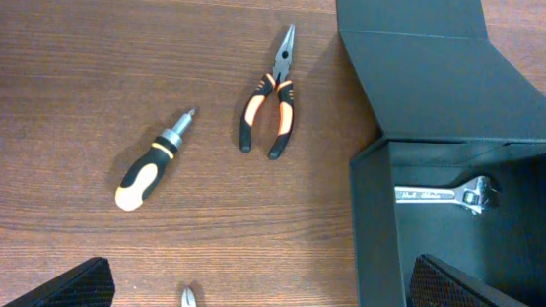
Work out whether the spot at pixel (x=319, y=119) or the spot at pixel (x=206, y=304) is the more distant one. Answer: spot at pixel (x=319, y=119)
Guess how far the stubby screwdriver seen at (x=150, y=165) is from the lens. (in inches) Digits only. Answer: 11.5
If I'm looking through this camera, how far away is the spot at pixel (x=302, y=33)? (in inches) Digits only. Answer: 15.3
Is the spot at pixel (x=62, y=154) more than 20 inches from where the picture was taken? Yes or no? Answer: No.
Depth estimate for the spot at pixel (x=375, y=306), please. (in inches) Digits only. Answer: 11.2
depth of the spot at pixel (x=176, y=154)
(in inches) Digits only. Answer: 12.9
